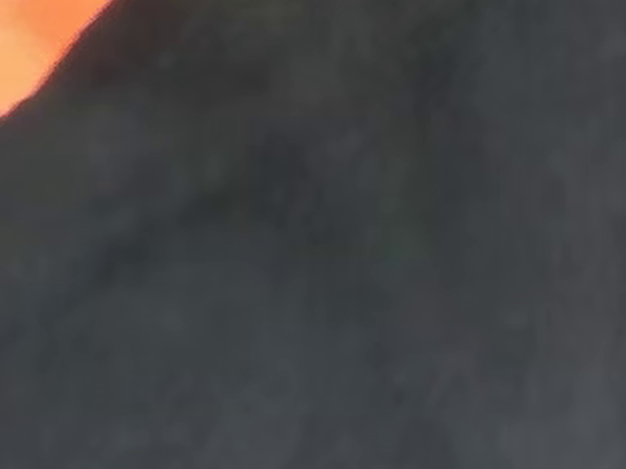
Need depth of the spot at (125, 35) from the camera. 5.8 inches
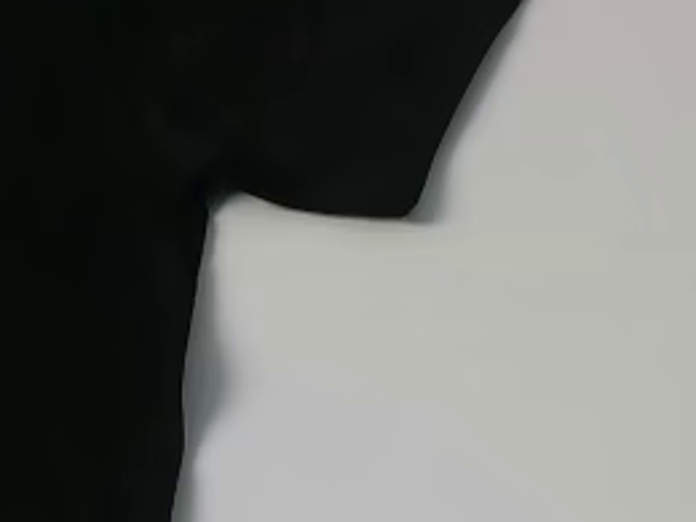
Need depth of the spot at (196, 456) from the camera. 17.6 inches
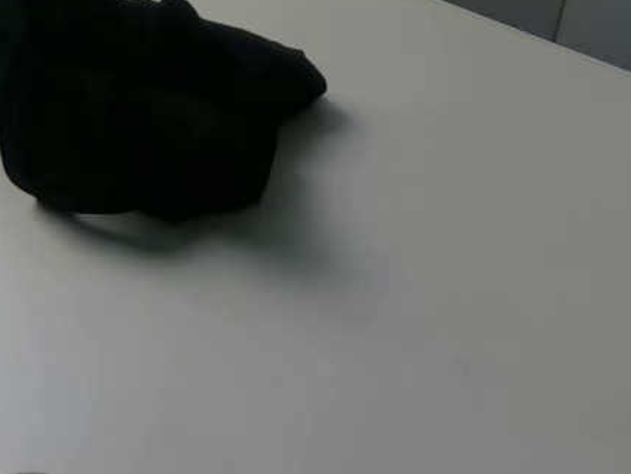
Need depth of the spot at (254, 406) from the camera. 18.0 inches
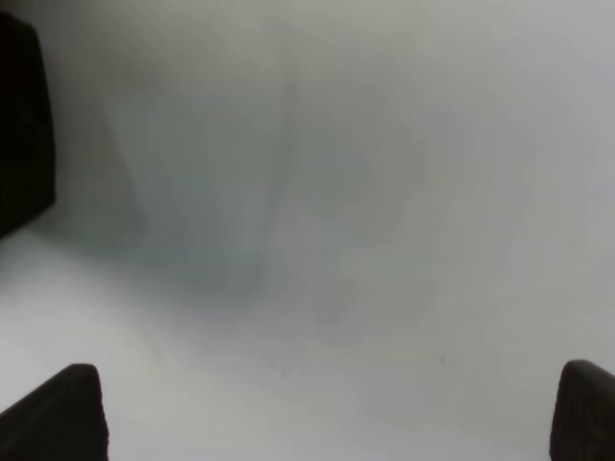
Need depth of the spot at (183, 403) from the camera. 8.9 inches
